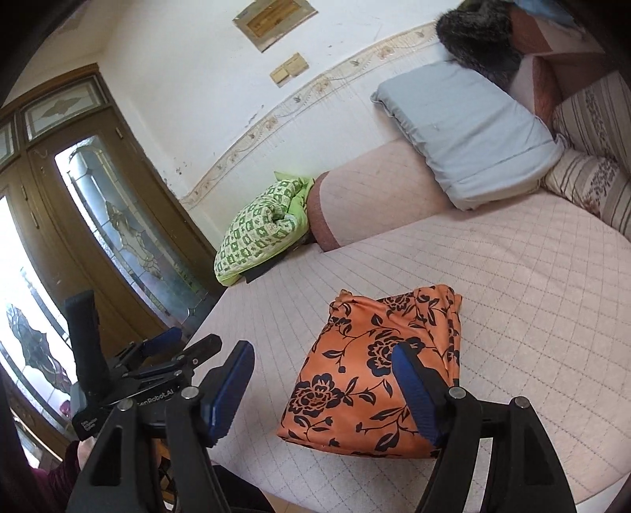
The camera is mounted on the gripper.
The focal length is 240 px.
From the look of it, the point at <518, 332> is 23.7cm from the camera.
The point at <354, 389> is at a depth of 28.5cm.
The scene depth at the point at <460, 288> is 37.2cm.
When the point at <452, 316> and the point at <465, 302> are compared by camera distance, the farther is the point at <465, 302>.
